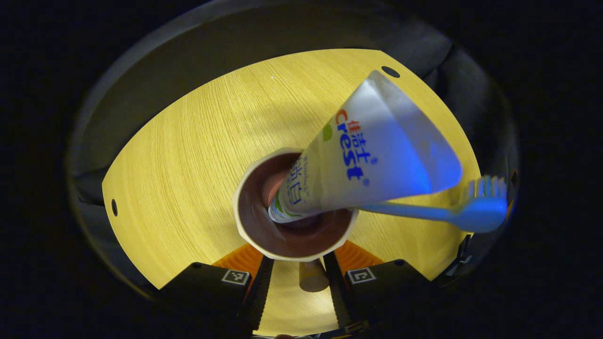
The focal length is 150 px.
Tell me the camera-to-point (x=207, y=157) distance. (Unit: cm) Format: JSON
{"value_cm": 19.7}
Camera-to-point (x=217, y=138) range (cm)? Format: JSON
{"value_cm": 20.0}
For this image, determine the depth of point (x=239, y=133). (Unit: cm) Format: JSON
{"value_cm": 20.3}
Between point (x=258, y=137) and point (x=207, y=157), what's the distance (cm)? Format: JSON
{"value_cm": 8.8}
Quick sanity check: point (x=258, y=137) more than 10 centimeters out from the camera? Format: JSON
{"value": true}
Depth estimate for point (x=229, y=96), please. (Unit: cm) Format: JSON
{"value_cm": 20.4}
